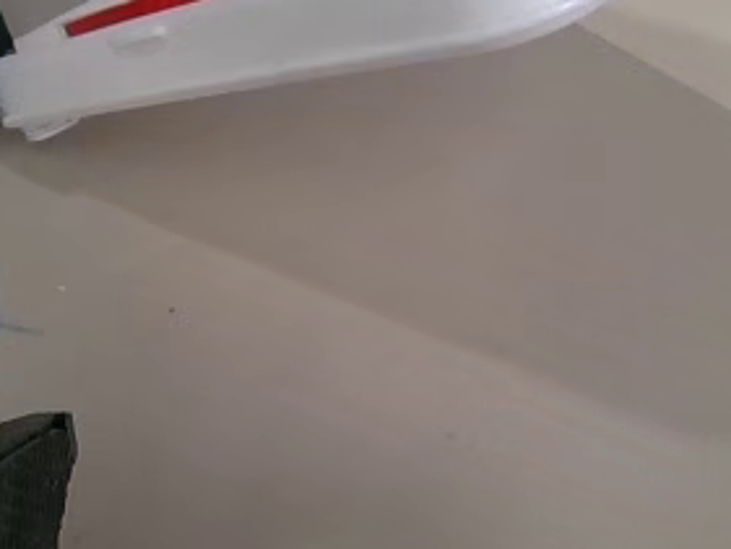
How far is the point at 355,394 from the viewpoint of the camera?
8.99 inches

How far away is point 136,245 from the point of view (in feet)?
0.828

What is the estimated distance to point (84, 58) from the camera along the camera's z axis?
0.749 ft

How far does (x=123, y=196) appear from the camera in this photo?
26.4cm

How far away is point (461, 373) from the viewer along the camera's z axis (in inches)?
9.37

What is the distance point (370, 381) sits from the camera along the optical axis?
232 mm

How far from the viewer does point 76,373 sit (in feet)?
0.730

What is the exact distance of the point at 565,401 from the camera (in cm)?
23.5

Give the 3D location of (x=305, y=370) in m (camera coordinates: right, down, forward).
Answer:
(-0.013, 0.022, 0.231)

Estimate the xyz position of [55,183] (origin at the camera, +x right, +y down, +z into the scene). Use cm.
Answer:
(-8.0, -2.3, 26.5)

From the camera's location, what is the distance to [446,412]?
0.751 feet
